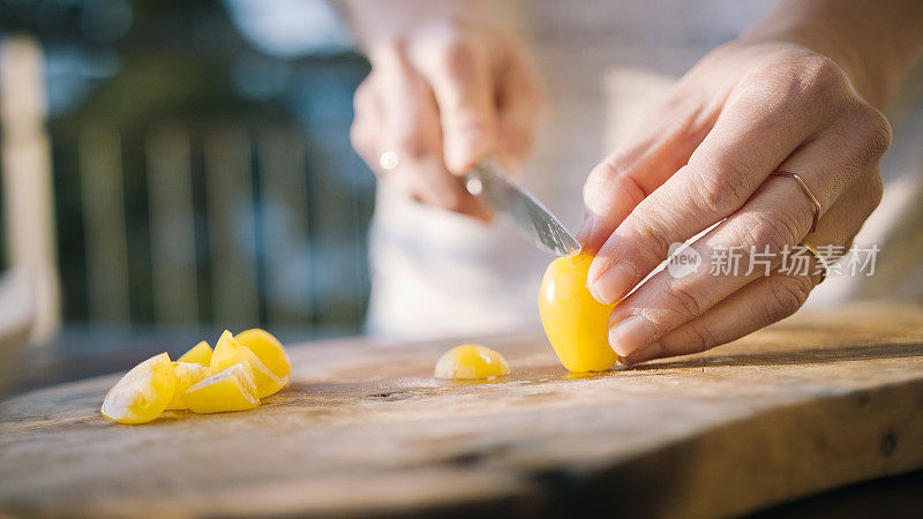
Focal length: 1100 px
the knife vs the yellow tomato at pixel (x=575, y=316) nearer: yellow tomato
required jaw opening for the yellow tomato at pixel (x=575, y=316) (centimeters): 2.1
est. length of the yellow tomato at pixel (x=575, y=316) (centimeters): 3.2
